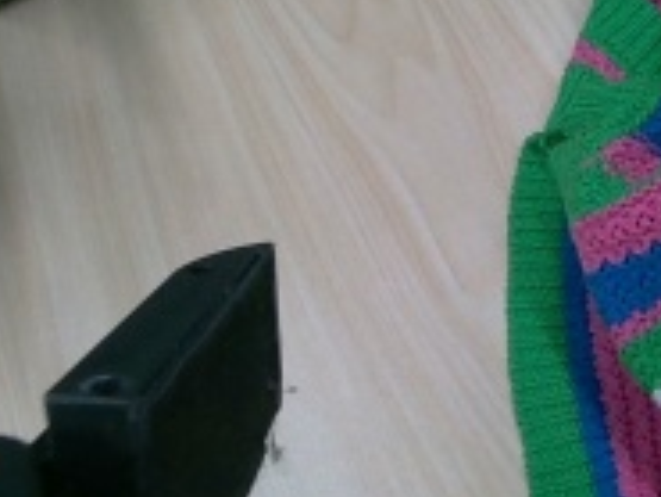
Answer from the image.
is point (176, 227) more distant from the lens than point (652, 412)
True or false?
True

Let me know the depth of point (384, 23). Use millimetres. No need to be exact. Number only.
287

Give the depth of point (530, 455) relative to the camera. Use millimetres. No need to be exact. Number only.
200

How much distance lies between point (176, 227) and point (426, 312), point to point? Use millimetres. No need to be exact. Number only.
96

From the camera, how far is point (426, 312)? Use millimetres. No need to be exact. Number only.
231

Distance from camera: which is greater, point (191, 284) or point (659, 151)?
point (659, 151)

